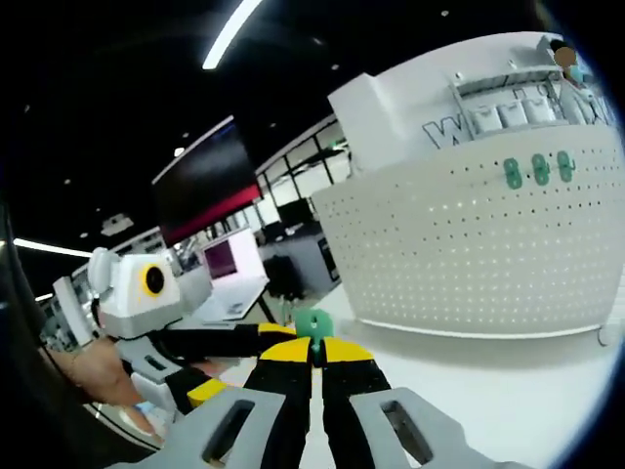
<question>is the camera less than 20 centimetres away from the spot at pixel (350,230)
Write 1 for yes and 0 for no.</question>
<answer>0</answer>
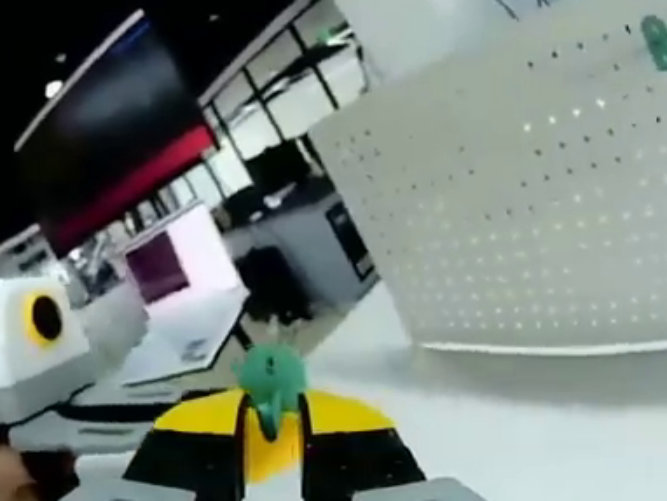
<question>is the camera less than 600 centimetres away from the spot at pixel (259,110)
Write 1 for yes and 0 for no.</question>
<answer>1</answer>
